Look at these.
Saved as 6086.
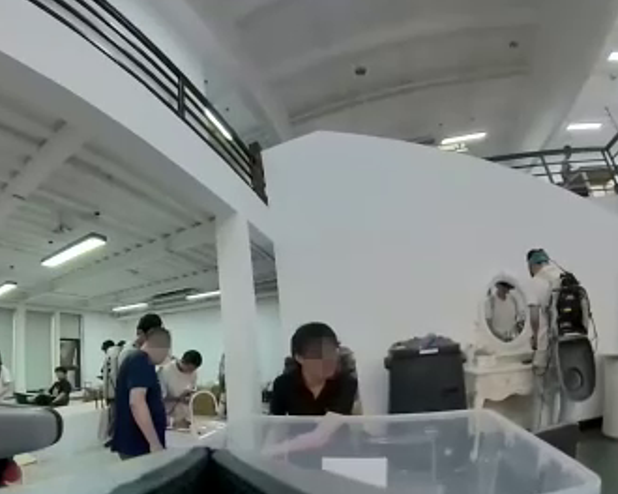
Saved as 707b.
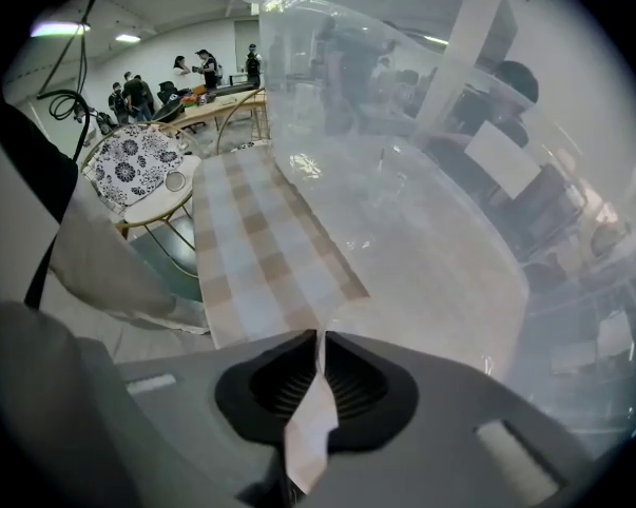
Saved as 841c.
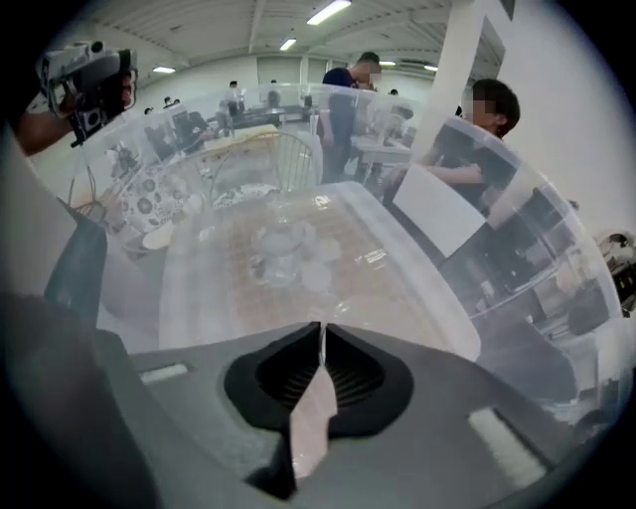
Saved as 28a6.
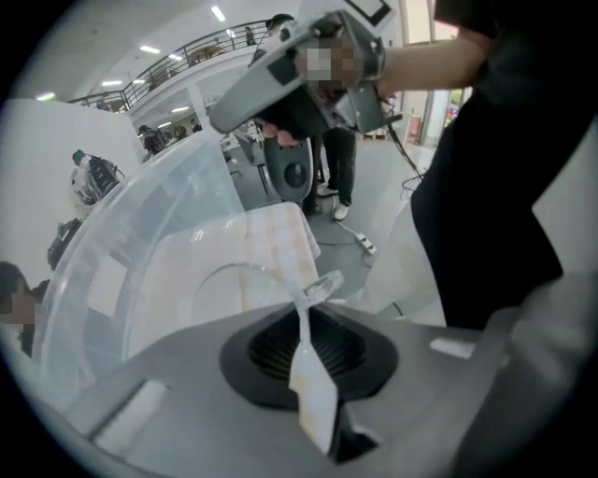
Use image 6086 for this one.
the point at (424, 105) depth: 6.38m
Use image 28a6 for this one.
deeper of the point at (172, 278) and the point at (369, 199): the point at (369, 199)
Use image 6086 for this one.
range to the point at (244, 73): 4.35m
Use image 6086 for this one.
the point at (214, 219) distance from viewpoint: 3.17m
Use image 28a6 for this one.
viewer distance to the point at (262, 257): 0.37m
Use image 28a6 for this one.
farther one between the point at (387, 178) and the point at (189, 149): the point at (387, 178)
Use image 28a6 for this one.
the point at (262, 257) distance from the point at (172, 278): 0.32m
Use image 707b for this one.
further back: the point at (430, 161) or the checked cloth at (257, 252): the point at (430, 161)
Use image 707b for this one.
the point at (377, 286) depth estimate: 0.20m
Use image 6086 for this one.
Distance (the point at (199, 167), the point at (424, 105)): 6.02m
